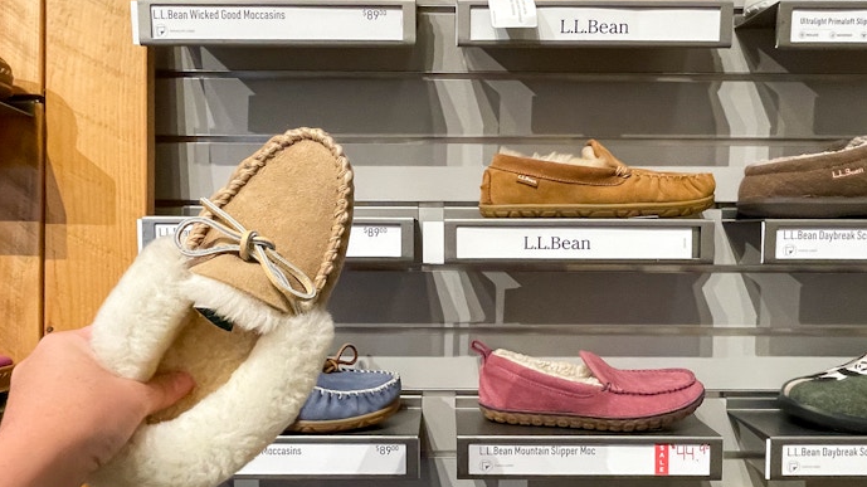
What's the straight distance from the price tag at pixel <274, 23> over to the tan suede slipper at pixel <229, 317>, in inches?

Best guess: 15.5in.

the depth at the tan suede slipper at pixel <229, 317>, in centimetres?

I'd estimate 67.5cm.

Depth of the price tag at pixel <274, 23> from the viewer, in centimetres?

It's roughly 96.5cm from the lens.

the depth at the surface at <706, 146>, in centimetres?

Roughly 112.9cm.

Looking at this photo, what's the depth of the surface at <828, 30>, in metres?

It's roughly 0.979m from the lens.

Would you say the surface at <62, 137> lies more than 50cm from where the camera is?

Yes.

